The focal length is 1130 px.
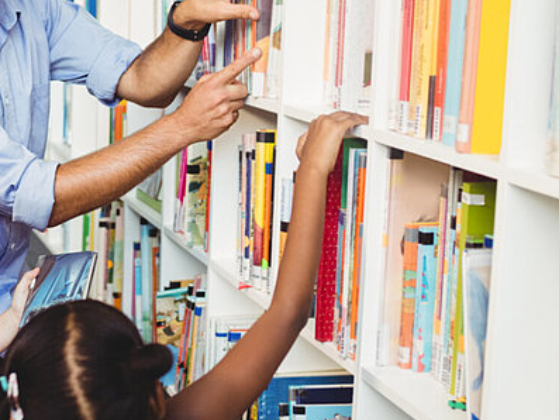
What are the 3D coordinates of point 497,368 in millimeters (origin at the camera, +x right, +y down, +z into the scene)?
(250, 183, 1337)

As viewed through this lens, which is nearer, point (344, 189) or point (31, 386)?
point (31, 386)

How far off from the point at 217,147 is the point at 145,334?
0.85 m

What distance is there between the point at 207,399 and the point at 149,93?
897 millimetres

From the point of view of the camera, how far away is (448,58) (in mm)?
1470

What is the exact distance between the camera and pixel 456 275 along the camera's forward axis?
1.56 m

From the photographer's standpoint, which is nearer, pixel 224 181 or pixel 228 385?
pixel 228 385

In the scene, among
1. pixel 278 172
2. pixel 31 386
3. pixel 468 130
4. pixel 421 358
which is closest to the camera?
pixel 31 386

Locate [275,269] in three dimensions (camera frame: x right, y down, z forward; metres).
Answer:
(-0.01, 0.11, 2.03)

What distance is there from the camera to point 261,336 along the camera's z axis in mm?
1491

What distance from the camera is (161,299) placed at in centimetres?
265

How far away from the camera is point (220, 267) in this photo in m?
2.24

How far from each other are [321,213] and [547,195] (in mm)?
362

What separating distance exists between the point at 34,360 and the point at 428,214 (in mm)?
702

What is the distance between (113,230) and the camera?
3.28 meters

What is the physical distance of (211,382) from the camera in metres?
1.44

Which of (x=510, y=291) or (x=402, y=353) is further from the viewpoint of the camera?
(x=402, y=353)

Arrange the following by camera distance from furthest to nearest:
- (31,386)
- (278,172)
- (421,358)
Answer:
(278,172) → (421,358) → (31,386)

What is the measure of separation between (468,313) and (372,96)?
14.0 inches

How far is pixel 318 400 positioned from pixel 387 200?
447mm

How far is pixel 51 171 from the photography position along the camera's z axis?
1.86 meters

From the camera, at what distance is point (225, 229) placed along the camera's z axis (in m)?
2.31

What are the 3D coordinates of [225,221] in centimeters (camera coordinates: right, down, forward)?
(-11, 2, 231)
